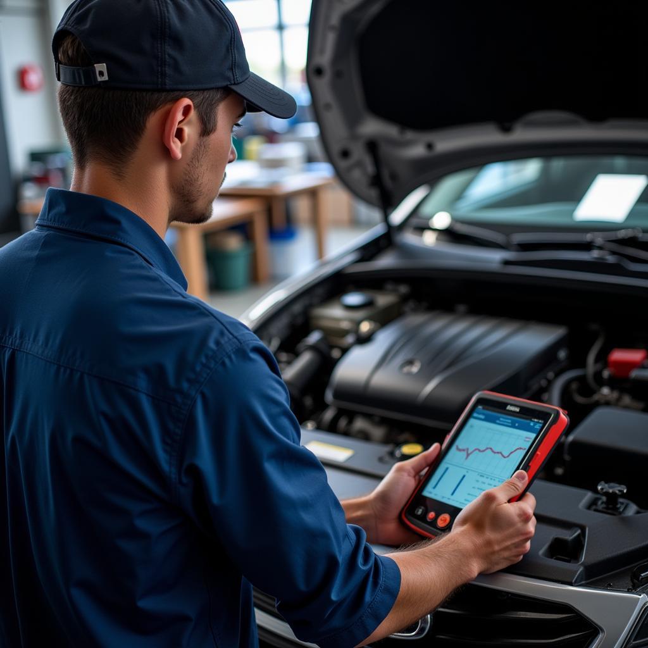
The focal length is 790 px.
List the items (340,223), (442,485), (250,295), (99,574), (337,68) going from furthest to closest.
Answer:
(340,223), (250,295), (337,68), (442,485), (99,574)

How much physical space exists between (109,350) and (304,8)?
28.4 ft

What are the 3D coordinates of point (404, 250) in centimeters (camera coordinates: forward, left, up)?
(255, -26, 23)

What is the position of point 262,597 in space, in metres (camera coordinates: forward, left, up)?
(1.53, 0.12, -0.53)

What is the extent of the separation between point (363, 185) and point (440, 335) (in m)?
0.69

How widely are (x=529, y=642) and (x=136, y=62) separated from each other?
1.06 m

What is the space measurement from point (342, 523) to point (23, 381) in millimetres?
447

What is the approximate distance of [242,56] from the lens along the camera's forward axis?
112 centimetres

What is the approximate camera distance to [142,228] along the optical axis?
1045 mm

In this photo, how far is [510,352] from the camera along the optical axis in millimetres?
1896

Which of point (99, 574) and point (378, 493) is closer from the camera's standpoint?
point (99, 574)

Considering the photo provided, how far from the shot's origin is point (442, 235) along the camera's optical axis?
102 inches

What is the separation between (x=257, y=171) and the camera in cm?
698

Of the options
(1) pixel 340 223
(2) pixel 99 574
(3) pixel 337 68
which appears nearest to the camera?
(2) pixel 99 574

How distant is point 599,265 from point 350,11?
0.94 m

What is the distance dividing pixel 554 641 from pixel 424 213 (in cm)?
172

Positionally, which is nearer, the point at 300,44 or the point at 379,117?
the point at 379,117

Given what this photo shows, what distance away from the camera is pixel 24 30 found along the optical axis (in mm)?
8359

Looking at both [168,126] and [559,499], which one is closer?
[168,126]

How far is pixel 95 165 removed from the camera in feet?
3.43

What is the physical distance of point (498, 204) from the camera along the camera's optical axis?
103 inches

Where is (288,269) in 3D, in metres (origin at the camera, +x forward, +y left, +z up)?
(6.98, 0.31, 0.48)

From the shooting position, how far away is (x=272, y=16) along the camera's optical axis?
9.03 metres
